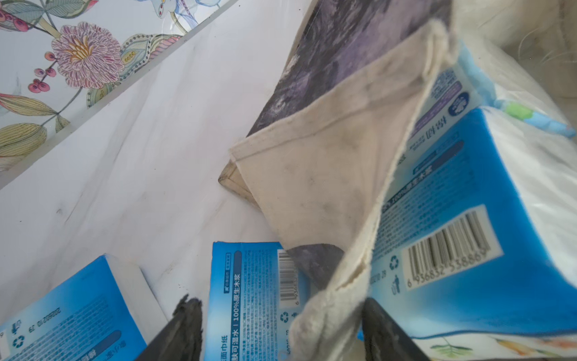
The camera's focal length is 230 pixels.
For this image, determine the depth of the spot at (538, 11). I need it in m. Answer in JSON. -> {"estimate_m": 0.163}
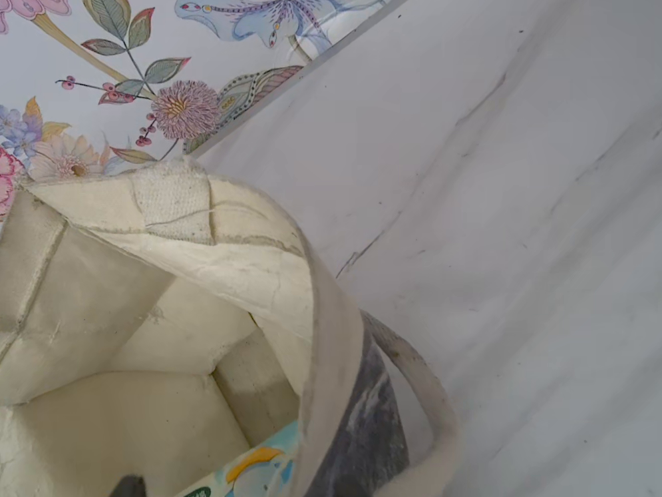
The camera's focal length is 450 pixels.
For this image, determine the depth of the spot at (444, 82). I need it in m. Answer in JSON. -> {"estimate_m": 0.427}
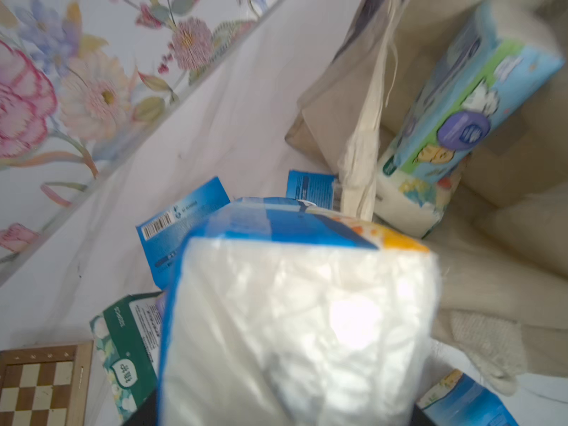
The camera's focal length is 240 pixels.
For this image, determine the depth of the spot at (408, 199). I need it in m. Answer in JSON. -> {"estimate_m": 0.267}
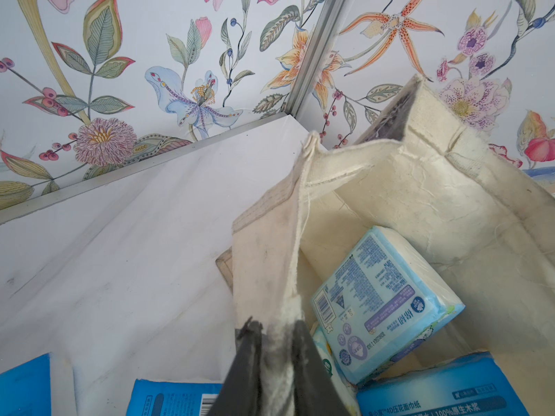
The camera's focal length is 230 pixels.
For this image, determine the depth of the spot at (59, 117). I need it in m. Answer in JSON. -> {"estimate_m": 0.309}
